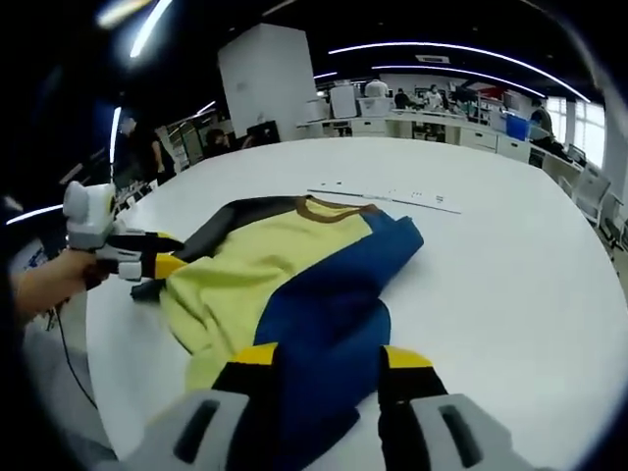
* **pixel (x=447, y=210) or pixel (x=247, y=313) in front:** Pixel (x=247, y=313)
* **sensor-to-pixel (x=407, y=212) distance:** 297 mm
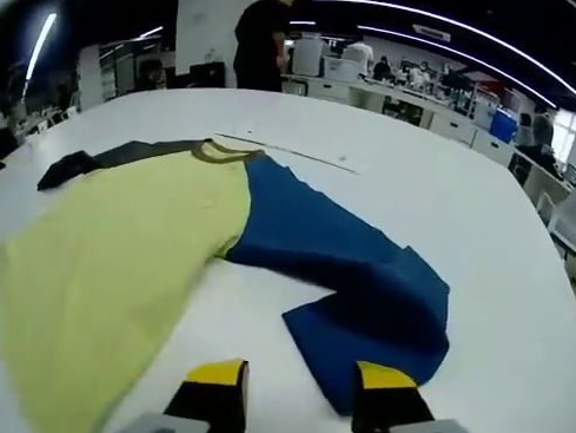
* **pixel (x=495, y=242) or pixel (x=192, y=70) in front:** Pixel (x=495, y=242)
* **sensor-to-pixel (x=312, y=59) distance:** 2000 mm
